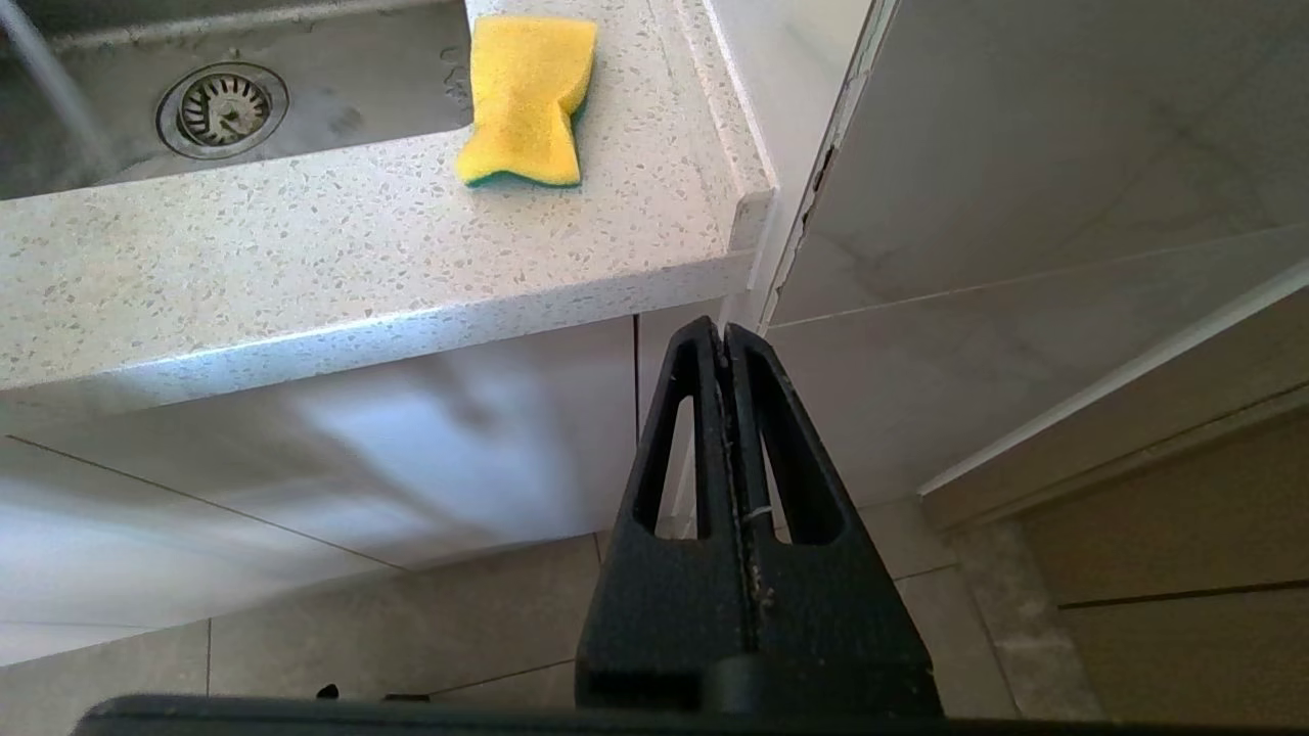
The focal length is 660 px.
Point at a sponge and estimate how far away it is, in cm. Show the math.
Location: (527, 97)
Edges: (471, 95), (580, 109)
Size in the image = √((580 - 471)² + (109 - 95)²) = 110 px
Physical size ≈ 5.5 cm
Depth = focal length × physical size / size in the image = 660 × 5.5 / 110 = 33.0 cm
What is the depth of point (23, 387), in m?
0.283
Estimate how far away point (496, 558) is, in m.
1.124
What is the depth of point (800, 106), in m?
0.247
